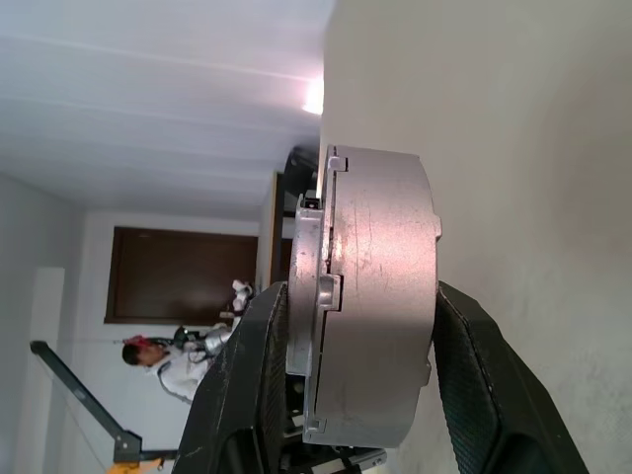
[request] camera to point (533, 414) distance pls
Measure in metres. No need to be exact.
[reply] 0.06 m
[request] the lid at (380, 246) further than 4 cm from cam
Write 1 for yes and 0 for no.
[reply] 1
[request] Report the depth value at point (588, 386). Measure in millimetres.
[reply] 155 mm
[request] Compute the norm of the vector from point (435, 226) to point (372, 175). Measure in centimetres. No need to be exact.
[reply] 2 cm
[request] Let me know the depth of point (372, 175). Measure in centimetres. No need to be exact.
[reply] 10 cm
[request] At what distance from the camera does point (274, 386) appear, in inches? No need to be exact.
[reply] 3 in
